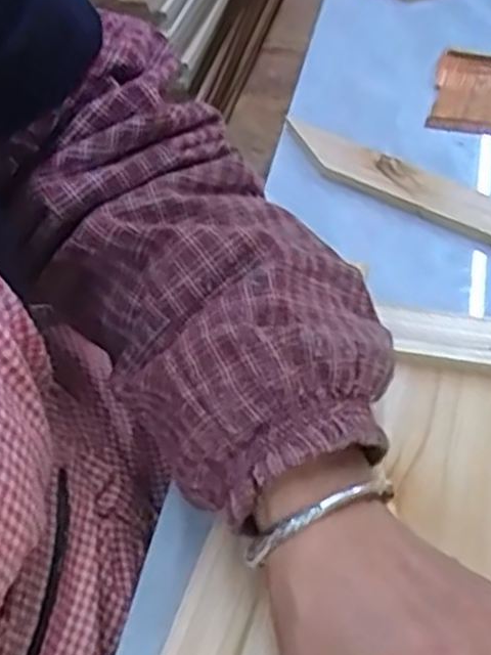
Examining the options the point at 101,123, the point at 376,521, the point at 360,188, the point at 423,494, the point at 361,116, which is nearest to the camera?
the point at 376,521

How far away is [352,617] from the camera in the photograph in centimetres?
23.7

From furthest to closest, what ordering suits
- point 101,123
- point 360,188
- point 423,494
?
point 360,188
point 423,494
point 101,123

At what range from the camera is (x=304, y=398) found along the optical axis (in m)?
0.27

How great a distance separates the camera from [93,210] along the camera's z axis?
0.29 metres

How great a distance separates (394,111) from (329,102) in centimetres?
4.3

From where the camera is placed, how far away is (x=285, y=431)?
0.862ft

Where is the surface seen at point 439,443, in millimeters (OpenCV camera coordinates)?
(87, 52, 342)

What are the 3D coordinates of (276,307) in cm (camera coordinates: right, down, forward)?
(1.1, -0.7, 27.0)

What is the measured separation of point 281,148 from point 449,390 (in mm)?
211

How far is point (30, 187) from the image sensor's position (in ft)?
0.95

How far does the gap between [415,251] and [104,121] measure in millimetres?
208

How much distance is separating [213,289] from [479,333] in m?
0.15

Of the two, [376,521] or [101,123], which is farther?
[101,123]

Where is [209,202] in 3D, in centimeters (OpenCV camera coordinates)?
(-1.4, -4.8, 30.1)

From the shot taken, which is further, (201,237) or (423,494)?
(423,494)

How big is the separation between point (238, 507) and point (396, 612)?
0.06m

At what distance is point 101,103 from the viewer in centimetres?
29.2

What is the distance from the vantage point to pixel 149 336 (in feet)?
0.95

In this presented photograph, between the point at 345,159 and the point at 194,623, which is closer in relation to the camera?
the point at 194,623

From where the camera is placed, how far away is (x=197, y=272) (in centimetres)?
28.0

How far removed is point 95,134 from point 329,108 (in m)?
0.25

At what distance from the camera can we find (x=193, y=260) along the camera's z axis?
28.0 centimetres
